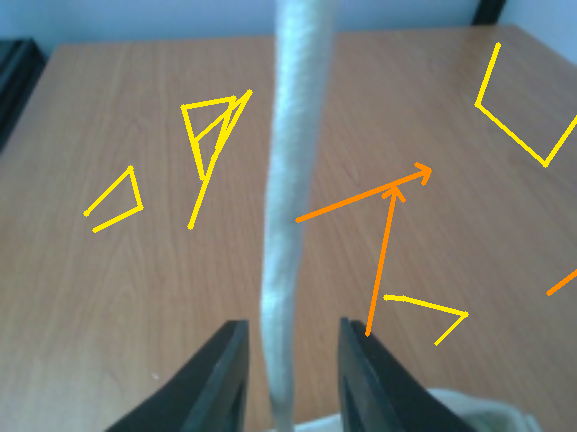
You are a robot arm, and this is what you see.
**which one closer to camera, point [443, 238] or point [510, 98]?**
When point [443, 238] and point [510, 98] are compared by distance to the camera, the closer is point [443, 238].

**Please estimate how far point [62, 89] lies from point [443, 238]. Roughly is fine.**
From point [62, 89] to point [443, 238] it is 17 inches.

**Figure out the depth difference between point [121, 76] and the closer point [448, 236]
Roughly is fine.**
Point [121, 76] is farther from the camera than point [448, 236] by 6 inches.

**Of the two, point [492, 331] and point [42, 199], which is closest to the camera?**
Weighing point [492, 331] against point [42, 199] for camera distance, the nearer is point [492, 331].

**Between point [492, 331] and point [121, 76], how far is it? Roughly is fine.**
Taking depth into account, point [121, 76] and point [492, 331] are 18 inches apart.

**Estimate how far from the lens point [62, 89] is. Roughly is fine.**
Along the camera's viewing axis, point [62, 89] is 16 inches out.

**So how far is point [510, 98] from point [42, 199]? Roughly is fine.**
The vector from point [510, 98] to point [42, 199] has a length of 20 inches.

